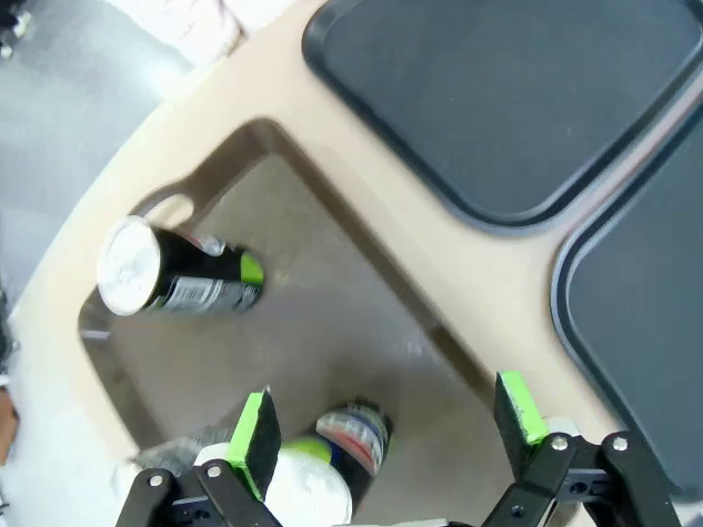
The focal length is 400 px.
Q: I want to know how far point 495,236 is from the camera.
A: about 26.4cm
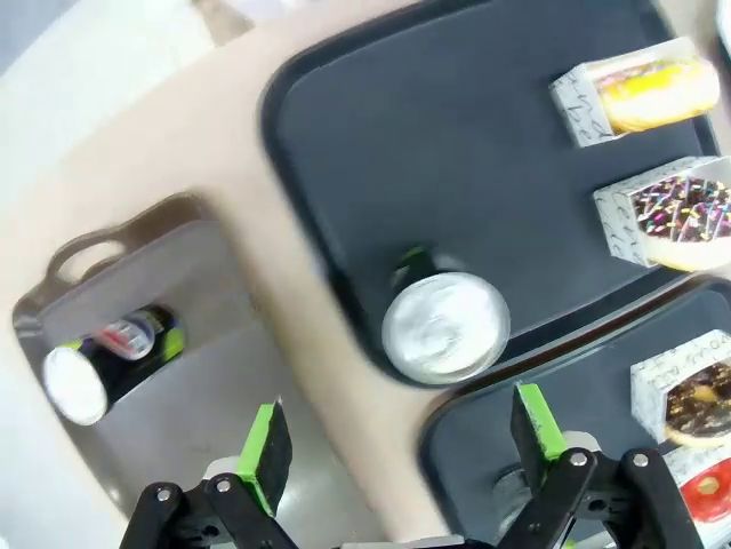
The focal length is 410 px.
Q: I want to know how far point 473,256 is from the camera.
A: about 29.0cm
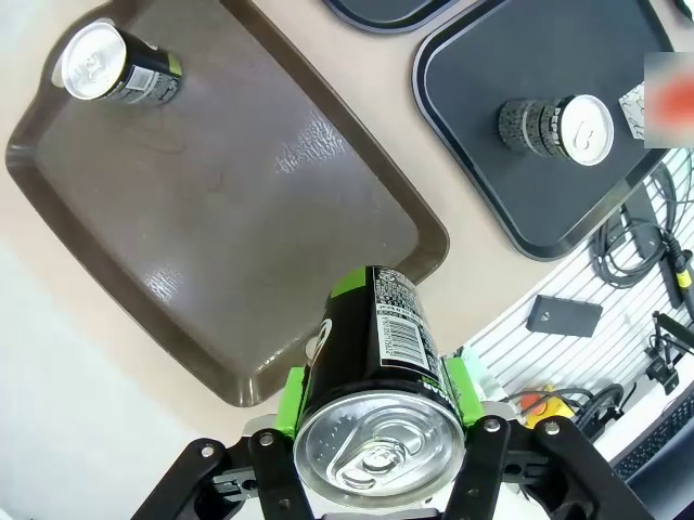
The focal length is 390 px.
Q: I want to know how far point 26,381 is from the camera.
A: about 40.0cm
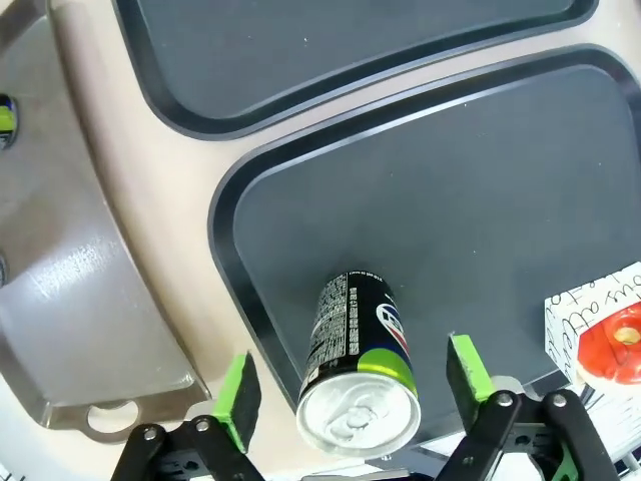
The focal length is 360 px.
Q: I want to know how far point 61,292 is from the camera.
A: about 26.5cm
